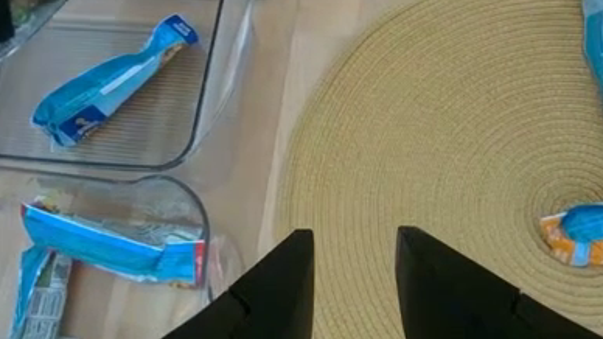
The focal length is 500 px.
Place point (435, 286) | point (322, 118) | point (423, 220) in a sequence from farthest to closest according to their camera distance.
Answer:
point (322, 118) > point (423, 220) > point (435, 286)

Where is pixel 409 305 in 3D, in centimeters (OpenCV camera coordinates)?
(1.9, 2.4, 9.0)

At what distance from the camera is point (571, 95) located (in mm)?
332

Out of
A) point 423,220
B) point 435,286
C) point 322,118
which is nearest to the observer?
point 435,286

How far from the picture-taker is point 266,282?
0.078 meters

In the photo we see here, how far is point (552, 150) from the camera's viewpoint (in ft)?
1.060

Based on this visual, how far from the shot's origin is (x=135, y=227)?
340 millimetres

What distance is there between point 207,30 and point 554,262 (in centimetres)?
28.7

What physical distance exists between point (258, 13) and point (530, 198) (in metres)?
0.233

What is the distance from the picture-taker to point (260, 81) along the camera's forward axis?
1.198ft

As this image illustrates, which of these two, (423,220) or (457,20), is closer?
(423,220)

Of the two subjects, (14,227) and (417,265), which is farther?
(14,227)

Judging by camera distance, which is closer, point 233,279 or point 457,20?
point 233,279

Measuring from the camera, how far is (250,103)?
36.1cm

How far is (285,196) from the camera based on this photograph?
33.7 cm

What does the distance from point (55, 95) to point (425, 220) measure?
0.865 feet

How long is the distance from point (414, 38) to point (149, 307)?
0.258 m

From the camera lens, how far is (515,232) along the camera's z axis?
31.2cm

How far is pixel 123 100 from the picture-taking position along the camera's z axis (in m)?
0.355

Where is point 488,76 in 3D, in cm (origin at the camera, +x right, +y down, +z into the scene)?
(12.7, -6.3, 34.3)

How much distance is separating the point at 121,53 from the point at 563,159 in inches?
12.76

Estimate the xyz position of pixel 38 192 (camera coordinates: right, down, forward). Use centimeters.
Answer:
(-19.2, 1.6, 36.1)

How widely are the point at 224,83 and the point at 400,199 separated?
13.6 centimetres
